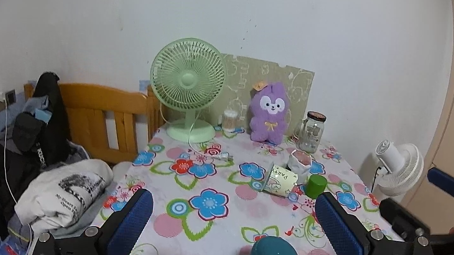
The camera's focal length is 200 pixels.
Prompt: If a robot that mixes up left and right were told to grab the one on the right in this view, which of the green fan or the jar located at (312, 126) would it grab?
Response: the green fan

Prompt: If your eyes travel up the frame, which of the green fan or the jar is the final one they meet?
Response: the green fan

Prompt: If the photo is flipped horizontally, on which side of the green fan would the jar appear: right or left?
Response: left

